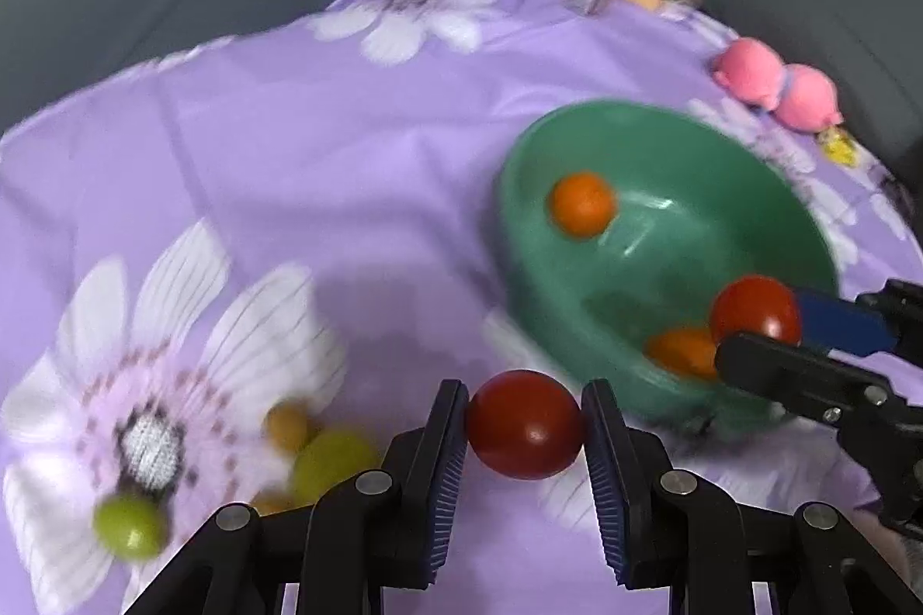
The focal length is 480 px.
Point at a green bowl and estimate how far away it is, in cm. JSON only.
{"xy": [705, 215], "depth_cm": 33.2}
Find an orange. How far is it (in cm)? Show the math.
Pixel: (584, 202)
Opposite edges: (559, 181), (605, 228)
Apparent span = sqrt((605 - 559)^2 + (228 - 181)^2) = 66 px
True span ≈ 4.2 cm
Depth = focal length * true span / apparent span = 480 * 4.2 / 66 = 30.5 cm
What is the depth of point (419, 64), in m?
0.388
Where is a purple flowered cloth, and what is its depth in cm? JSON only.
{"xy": [239, 226], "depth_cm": 24.7}
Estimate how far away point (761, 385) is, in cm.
12.2
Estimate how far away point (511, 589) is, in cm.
17.9
